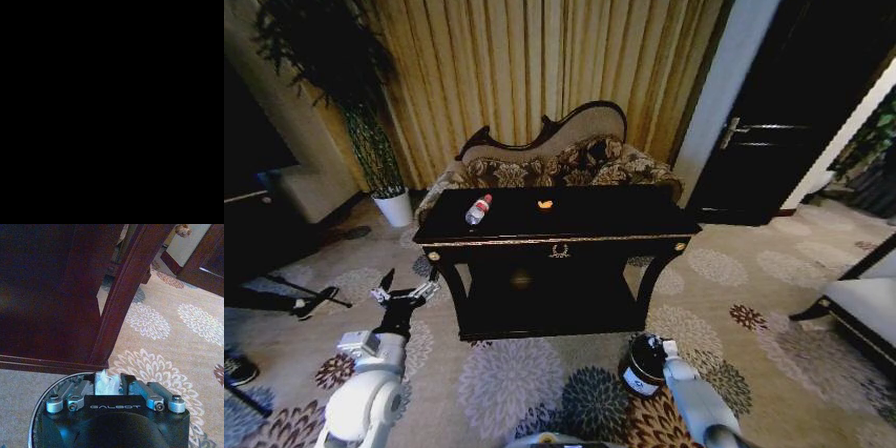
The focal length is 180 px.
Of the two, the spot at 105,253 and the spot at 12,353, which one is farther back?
The spot at 105,253.

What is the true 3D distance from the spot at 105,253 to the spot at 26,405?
About 65.6 cm.

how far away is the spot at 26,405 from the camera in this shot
About 55.0 cm.

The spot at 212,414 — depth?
About 81.3 cm.

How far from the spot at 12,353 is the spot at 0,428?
About 22.8 cm.

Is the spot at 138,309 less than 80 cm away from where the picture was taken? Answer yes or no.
No.

